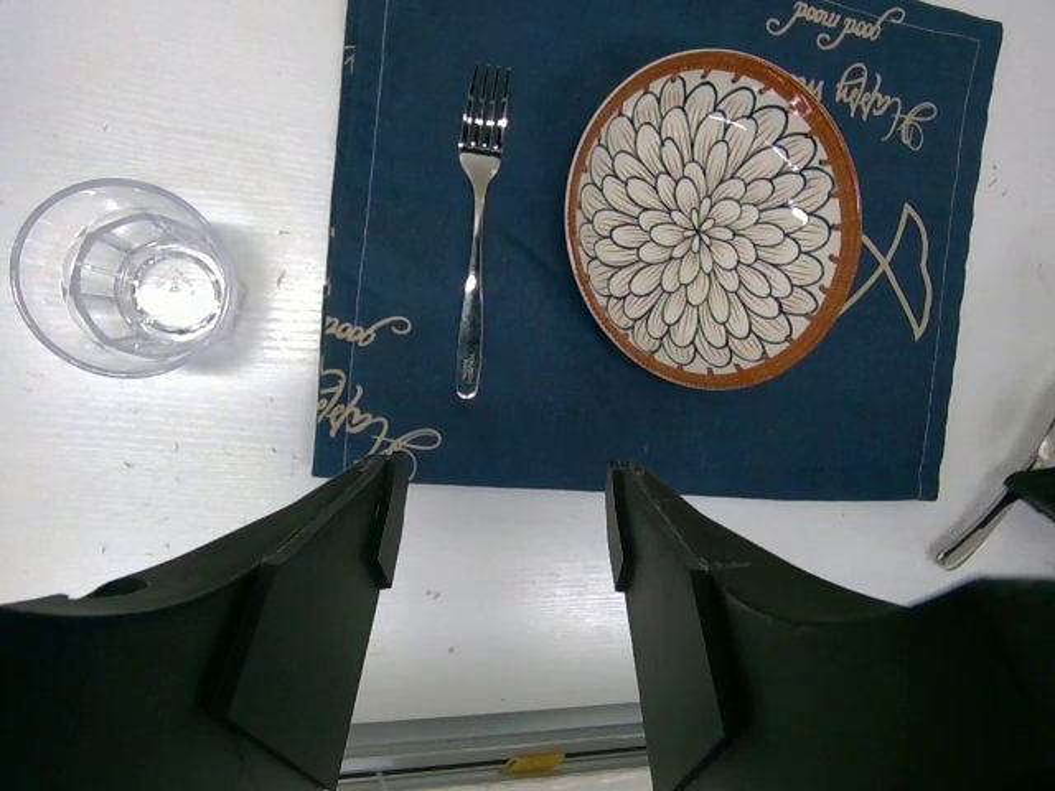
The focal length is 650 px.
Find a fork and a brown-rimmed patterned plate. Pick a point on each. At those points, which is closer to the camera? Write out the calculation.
Fork: at (485, 119), depth ≈ 38.8 cm
Brown-rimmed patterned plate: at (712, 221), depth ≈ 42.8 cm
Comparison: 38.8 < 42.8
Closer: fork
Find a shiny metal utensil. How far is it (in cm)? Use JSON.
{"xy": [958, 551], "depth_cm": 51.9}
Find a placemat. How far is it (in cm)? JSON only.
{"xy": [848, 427], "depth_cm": 47.8}
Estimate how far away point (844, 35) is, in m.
0.450
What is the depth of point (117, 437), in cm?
35.4
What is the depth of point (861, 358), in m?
0.476
